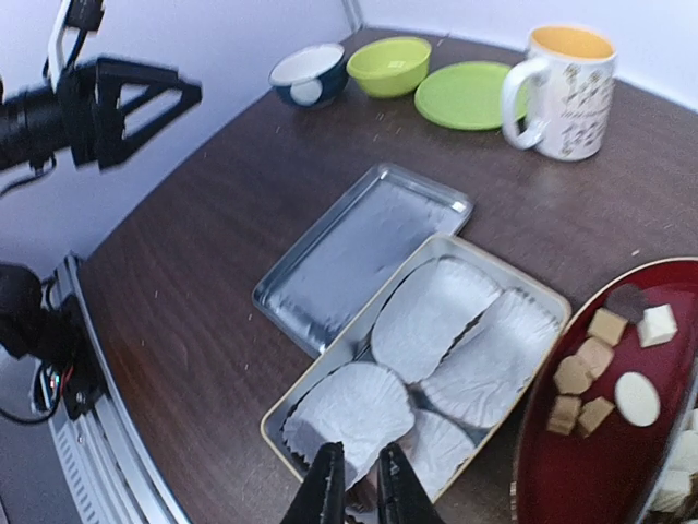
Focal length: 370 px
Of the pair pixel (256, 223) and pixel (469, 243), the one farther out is pixel (256, 223).
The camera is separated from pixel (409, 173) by 37.8 centimeters.
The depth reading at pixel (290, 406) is 24.0 centimeters.
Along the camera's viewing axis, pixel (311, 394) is 25.0 centimeters out.
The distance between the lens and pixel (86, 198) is 48.5 centimeters.
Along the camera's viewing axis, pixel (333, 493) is 7.1 centimeters out.
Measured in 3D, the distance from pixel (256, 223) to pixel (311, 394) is 21.7 centimeters.
